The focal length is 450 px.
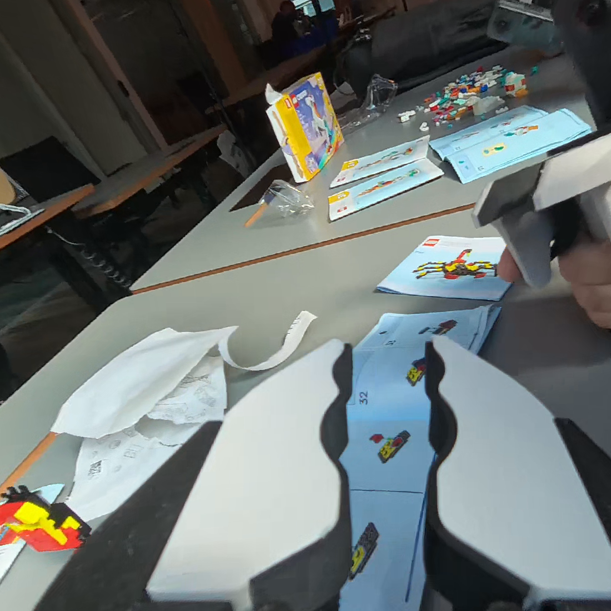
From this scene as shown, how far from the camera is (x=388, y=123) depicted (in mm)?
1070

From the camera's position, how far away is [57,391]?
1.939ft

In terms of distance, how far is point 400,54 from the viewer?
1269mm

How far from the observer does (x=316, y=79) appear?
3.312 ft

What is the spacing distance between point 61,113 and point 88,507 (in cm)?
556.3

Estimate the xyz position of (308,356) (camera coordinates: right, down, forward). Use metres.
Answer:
(0.002, 0.014, 0.115)

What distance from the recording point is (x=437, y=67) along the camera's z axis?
1283 millimetres

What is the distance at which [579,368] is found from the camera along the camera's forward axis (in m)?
0.253

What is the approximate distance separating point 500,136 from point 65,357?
67.3 cm

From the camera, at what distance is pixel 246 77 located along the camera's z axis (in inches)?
219.30

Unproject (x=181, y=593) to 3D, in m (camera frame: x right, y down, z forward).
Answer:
(-0.017, 0.040, 0.061)

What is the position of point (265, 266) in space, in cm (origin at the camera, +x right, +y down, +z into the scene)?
(-4.6, -4.6, 65.2)

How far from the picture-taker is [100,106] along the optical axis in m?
5.627

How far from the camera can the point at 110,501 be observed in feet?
1.172
